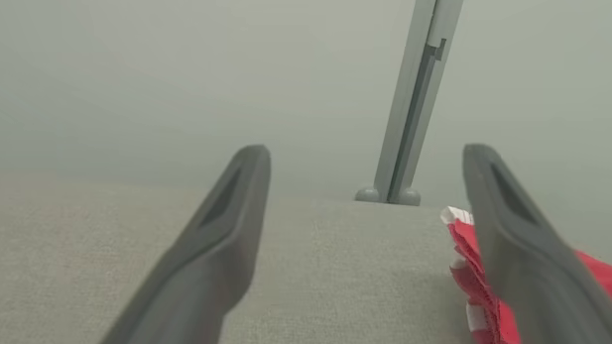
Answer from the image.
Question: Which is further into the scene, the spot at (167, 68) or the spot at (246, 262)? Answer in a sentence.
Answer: Of the spot at (167, 68) and the spot at (246, 262), the one sitting further away is the spot at (167, 68).

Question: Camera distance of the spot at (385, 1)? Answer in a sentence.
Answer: The picture puts the spot at (385, 1) at a depth of 0.67 m.

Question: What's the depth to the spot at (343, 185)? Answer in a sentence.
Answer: From the lens, the spot at (343, 185) is about 0.81 m away.

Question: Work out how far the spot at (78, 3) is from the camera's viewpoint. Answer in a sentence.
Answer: The distance from the camera to the spot at (78, 3) is 0.65 m.

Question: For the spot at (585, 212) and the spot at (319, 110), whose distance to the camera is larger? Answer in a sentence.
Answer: Measured from the camera, the farther of the spot at (585, 212) and the spot at (319, 110) is the spot at (585, 212).

